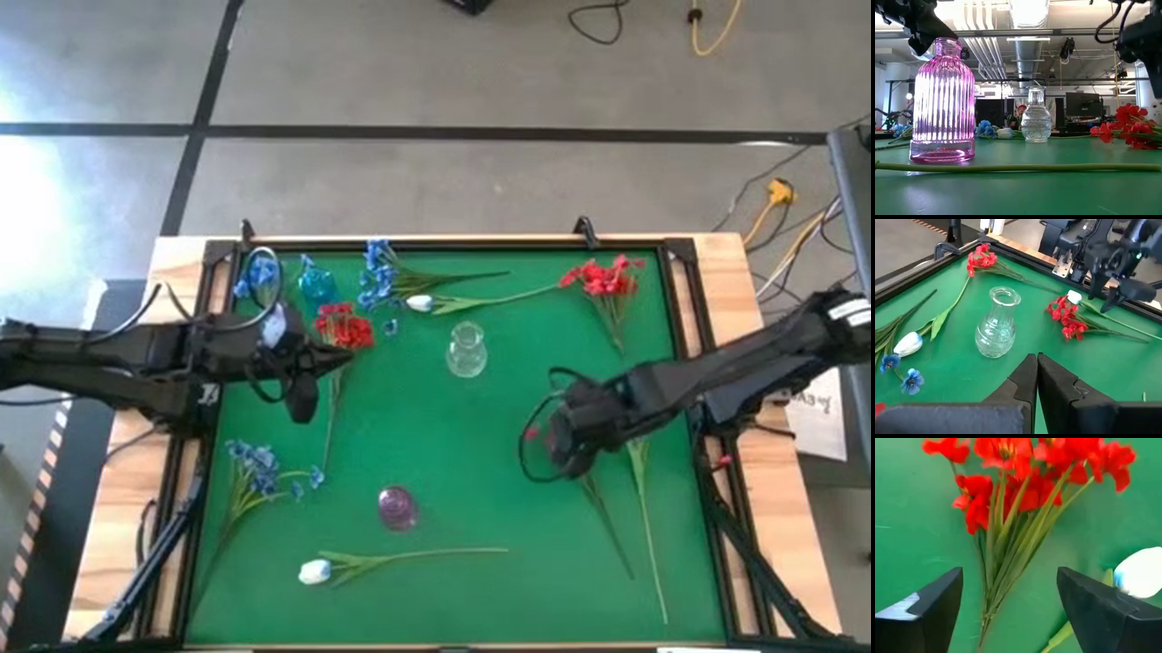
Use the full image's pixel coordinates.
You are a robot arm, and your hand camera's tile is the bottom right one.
[request] With respect to the gripper, is the white bud seen at (1147, 572) located on the left or on the right? Return JSON.
[reply] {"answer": "right"}
[request] the depth at the white bud seen at (1147, 572)? In cm, please. Return JSON.
[reply] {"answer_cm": 15.1}
